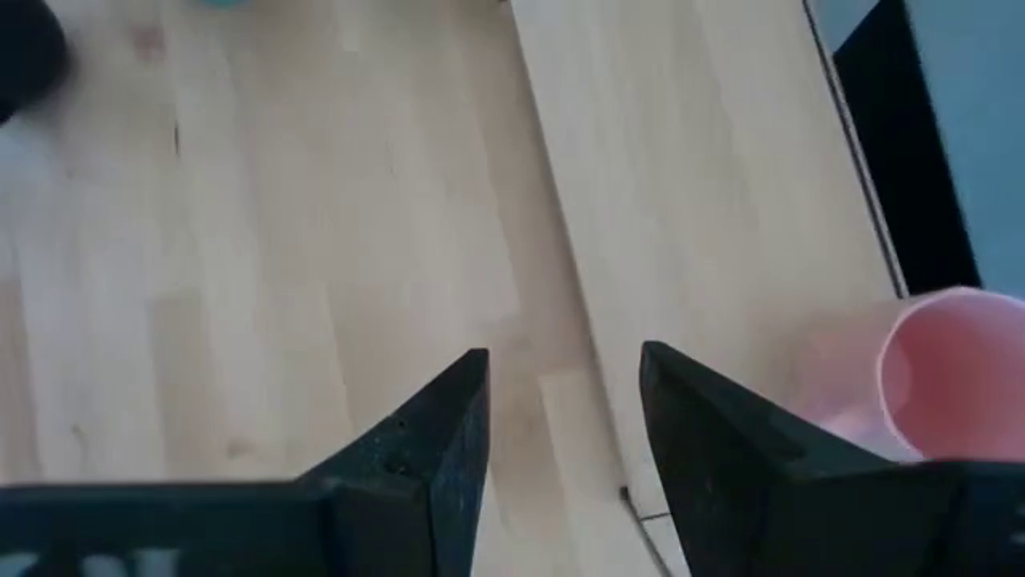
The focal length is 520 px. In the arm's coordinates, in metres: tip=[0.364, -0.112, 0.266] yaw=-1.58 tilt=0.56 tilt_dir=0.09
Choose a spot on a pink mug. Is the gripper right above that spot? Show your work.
Pink mug: at (937, 377)
Spot straight below the gripper: (552, 389)
Error right in the picture ≈ 0.223 m
Error up in the picture ≈ 0.006 m
Picture right, in the arm's axes = (cos(yaw), sin(yaw)) = (cos(-1.58), sin(-1.58)) = (-0.009, -1.000)
Picture up, in the arm's axes = (-sin(yaw), cos(yaw)) = (1.000, -0.009)
Move = error right × picture right + error up × picture up = 0.223 × (-0.009, -1.000) + 0.006 × (1.000, -0.009) = (0.004, -0.223) m
Target = tip + move = (0.364, -0.112) + (0.004, -0.223) = (0.368, -0.335) m
Distance to move = √(0.004² + (-0.223)²) = 0.223 m
Lined up (within 0.02 m)? 0.223 ≥ 0.02, so no
